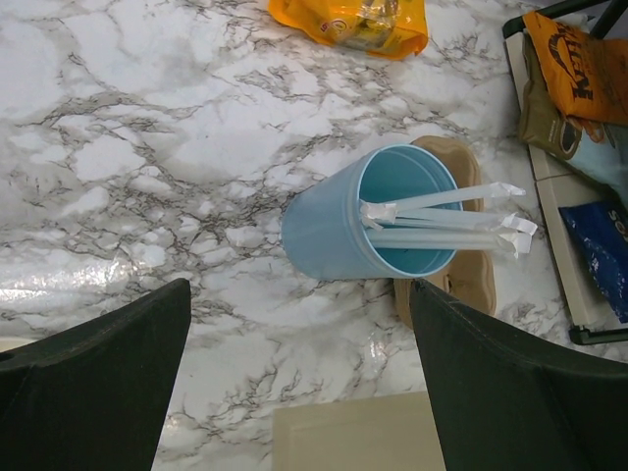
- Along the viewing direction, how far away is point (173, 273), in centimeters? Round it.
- Depth: 37 cm.
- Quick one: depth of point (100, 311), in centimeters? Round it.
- Estimated at 34 cm.
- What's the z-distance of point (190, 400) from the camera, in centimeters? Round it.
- The camera is 36 cm from point (190, 400).
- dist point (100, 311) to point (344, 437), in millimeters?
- I get 285 mm.
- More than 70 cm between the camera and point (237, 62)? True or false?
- False.
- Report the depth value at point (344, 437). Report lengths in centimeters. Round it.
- Roughly 42 cm.
